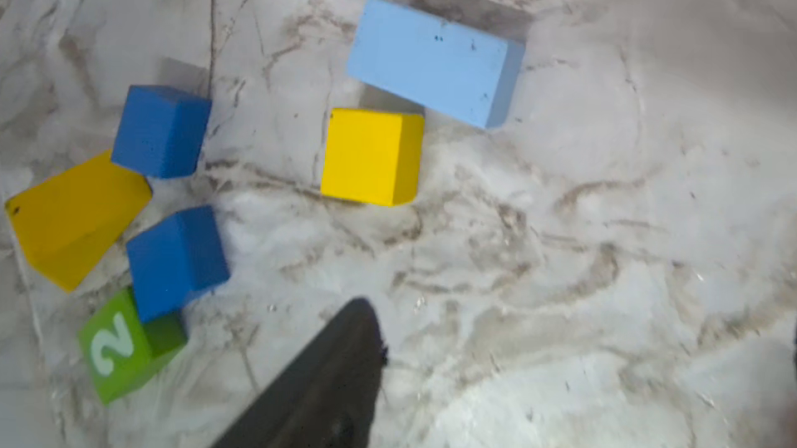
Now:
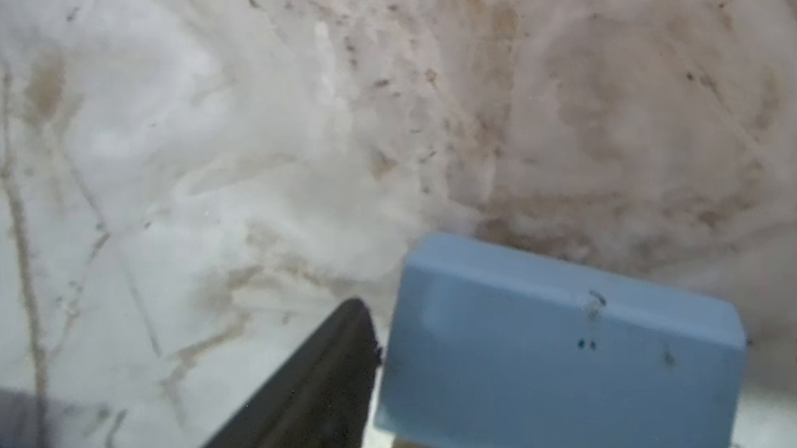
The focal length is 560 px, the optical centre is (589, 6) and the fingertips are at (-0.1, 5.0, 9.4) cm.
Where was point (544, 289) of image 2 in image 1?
[426, 15]
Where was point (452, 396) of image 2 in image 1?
[379, 61]
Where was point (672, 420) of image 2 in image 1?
[472, 76]
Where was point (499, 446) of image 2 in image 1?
[397, 85]
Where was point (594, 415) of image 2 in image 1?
[439, 73]
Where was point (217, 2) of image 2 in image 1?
out of view
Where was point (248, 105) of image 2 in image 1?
out of view
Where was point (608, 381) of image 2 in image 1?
[446, 56]
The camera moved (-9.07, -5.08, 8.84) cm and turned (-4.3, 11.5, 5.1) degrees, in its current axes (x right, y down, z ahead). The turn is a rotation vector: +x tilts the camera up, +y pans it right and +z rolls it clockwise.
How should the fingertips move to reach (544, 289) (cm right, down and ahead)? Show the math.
Same point in image 1: (426, 15)
Lens distortion: small
With the camera's turn undone = (426, 15) rotated by (4.3, -11.5, -5.1) degrees = (294, -7)
Shift in y = -7 - 289 = -296 px
Pixels from centre = -7 - 6 = -13 px
Depth = (focal length * move down - pixels from centre * move ahead) / shift = (560 * (-5.08) - (-13) * 8.84) / (-296) = (-2844.8 - (-114.92)) / (-296) = -2729.88 / (-296) = 9.2 cm
Right of the camera ≈ -0.7 cm
Down from the camera ≈ 4.3 cm
From the fingertips = (right, down, depth) - fingertips = (-0.7, 4.3, 9.2) - (-0.1, 5.0, 9.4) = (-0.6, -0.7, -0.2) cm
Between the fingers? yes
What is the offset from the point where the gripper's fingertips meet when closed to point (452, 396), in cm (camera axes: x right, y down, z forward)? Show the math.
Same point in image 1: (379, 61)
Lens distortion: small
With the camera's turn undone = (379, 61) rotated by (4.3, -11.5, -5.1) degrees = (245, 48)
Shift in y = 48 - 396 = -348 px
Pixels from centre = 48 - 6 = 42 px
Depth = (focal length * move down - pixels from centre * move ahead) / shift = (560 * (-5.08) - 42 * 8.84) / (-348) = (-2844.8 - 371.28) / (-348) = -3216.08 / (-348) = 9.2 cm
Right of the camera ≈ -2.3 cm
Down from the camera ≈ 6.0 cm
From the fingertips = (right, down, depth) - fingertips = (-2.3, 6.0, 9.2) - (-0.1, 5.0, 9.4) = (-2.2, 1.0, -0.2) cm
Between the fingers? maybe
